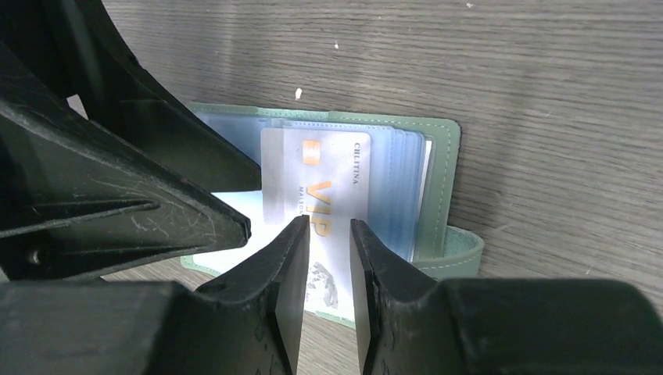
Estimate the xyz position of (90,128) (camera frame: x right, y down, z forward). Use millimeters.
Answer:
(-79, -20, 109)

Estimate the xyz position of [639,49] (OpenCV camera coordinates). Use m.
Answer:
(0.093, -0.042, 0.102)

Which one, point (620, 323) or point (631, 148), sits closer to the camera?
point (620, 323)

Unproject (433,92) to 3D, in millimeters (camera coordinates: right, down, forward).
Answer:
(40, -38, 134)

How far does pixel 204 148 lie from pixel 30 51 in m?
0.072

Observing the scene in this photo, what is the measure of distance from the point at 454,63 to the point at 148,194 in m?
0.123

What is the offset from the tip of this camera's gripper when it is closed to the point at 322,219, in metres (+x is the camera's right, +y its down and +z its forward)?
(-0.002, -0.003, 0.009)

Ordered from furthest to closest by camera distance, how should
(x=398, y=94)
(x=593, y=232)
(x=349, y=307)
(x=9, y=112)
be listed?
(x=349, y=307), (x=398, y=94), (x=593, y=232), (x=9, y=112)

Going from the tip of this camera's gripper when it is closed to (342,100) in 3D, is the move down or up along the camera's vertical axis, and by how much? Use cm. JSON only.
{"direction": "up", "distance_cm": 5.7}

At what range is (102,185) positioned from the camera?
116 millimetres

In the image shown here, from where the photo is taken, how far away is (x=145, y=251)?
0.131 meters

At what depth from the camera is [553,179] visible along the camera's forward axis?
0.118 metres

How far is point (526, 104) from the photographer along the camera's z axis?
11.8 cm

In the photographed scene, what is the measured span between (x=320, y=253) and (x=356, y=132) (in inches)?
2.38

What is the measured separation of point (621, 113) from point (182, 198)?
5.88 inches

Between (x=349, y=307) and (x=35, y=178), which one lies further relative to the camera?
(x=349, y=307)

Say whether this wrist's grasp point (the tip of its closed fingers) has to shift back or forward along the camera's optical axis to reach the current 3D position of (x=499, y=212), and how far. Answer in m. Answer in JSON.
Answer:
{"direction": "back", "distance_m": 0.021}

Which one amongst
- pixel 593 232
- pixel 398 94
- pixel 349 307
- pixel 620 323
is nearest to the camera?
pixel 620 323

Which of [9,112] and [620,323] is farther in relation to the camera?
[9,112]

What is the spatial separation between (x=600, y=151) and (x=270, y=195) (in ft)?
0.439

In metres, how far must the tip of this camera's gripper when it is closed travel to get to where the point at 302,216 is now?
0.012

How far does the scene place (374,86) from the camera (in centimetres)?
14.6

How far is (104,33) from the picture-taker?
143mm

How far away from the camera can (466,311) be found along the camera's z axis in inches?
1.28

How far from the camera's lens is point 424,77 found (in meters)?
0.135

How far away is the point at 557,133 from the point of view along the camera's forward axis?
0.115 metres

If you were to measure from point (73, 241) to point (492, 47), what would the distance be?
0.564ft
